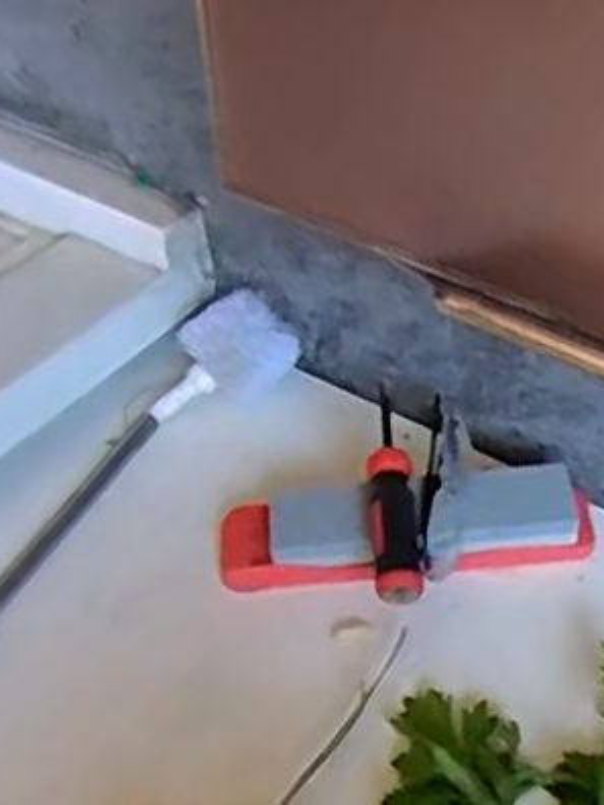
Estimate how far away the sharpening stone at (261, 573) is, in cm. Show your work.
Endpoints: (218, 552), (589, 516)
Real size ≈ 24.3 cm
Size in pixels = √((589 - 218)² + (552 - 516)²) = 373 px
Focal length ≈ 1190 px
Depth = focal length · real size / size in pixels = 1190 · 24.3 / 373 = 77.5 cm
